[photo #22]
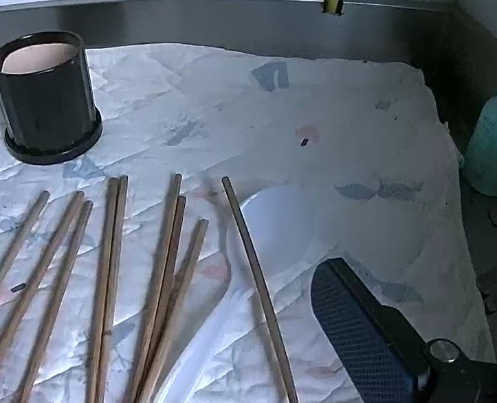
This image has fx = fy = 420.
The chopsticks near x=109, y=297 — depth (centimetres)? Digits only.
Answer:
30.4
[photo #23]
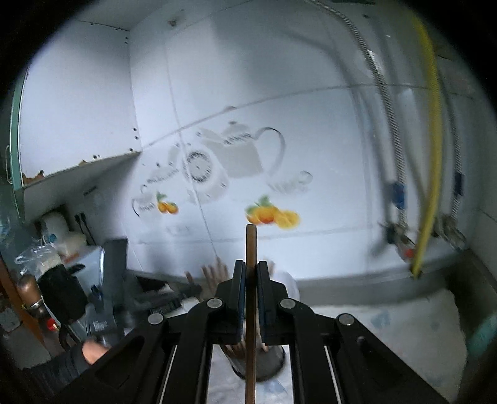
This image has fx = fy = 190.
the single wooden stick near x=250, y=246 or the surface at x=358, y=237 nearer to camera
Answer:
single wooden stick near x=250, y=246
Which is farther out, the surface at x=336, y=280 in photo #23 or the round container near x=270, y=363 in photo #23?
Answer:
surface at x=336, y=280 in photo #23
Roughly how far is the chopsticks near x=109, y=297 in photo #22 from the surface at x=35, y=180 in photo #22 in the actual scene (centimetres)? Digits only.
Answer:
16.8
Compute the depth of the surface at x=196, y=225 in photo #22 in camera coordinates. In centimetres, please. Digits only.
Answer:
37.0
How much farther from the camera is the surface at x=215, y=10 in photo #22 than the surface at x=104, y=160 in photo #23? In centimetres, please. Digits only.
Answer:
18.0
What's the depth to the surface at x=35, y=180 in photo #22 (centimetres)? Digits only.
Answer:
38.8
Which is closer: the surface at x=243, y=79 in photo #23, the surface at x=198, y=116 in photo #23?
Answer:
surface at x=243, y=79 in photo #23
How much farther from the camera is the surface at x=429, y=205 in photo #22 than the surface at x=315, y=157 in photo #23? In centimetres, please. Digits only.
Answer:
10.5
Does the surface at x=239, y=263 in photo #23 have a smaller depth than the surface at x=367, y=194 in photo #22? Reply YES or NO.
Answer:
YES
